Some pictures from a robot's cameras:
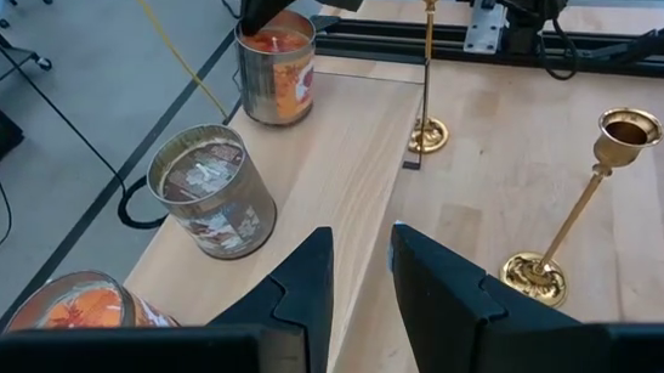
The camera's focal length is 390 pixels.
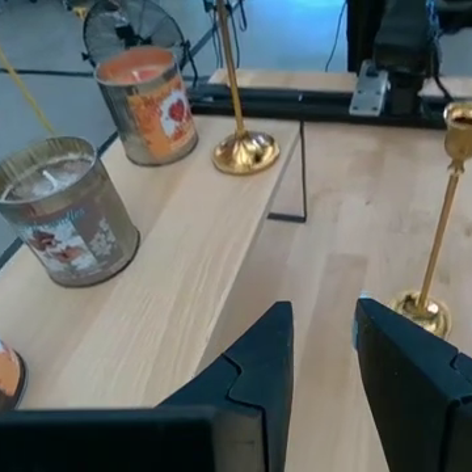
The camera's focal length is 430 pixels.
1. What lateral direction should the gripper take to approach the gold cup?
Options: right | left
right
